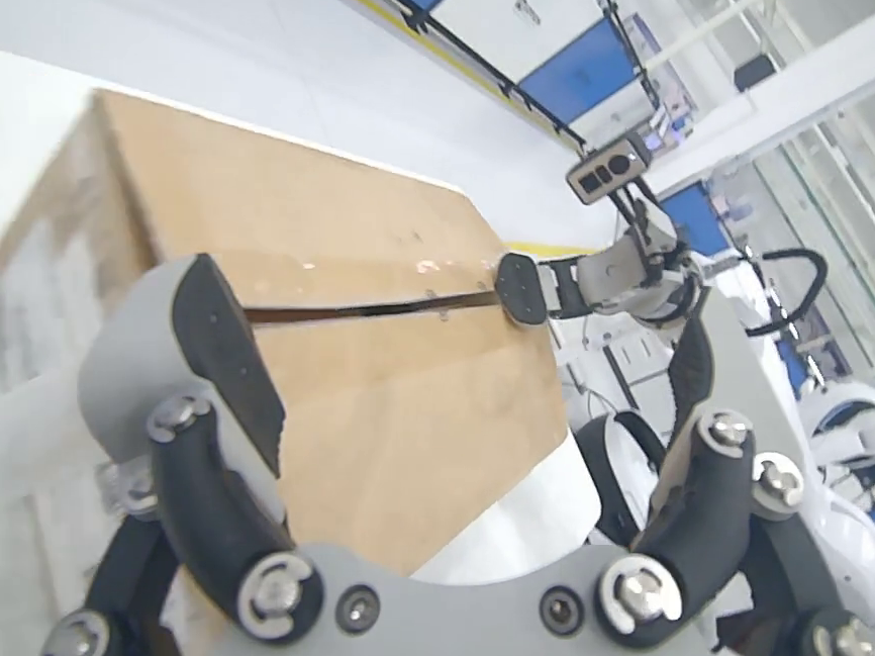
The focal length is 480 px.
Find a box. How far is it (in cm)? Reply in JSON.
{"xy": [414, 415], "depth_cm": 25.7}
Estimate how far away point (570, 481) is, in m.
0.72
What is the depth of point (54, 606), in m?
0.23
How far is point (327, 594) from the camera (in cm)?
6.1
